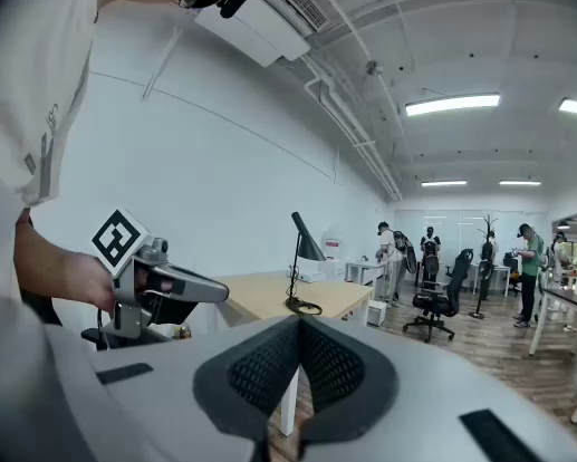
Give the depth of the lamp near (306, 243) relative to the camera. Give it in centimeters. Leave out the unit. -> 83.8
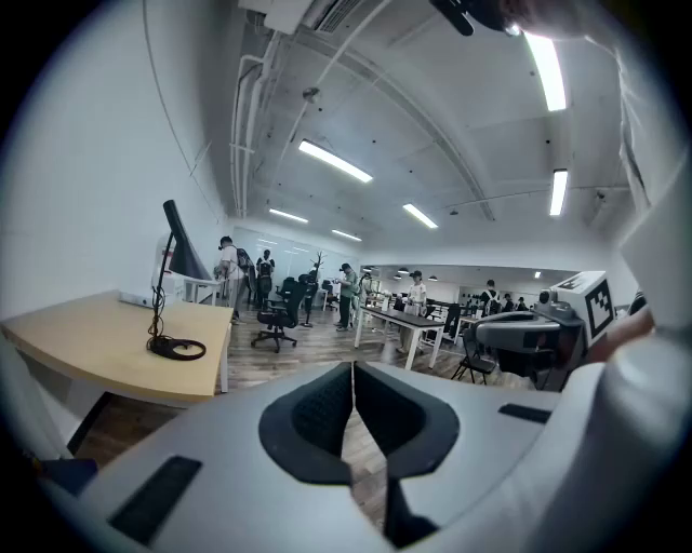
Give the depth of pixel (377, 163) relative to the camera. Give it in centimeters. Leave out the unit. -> 304.2
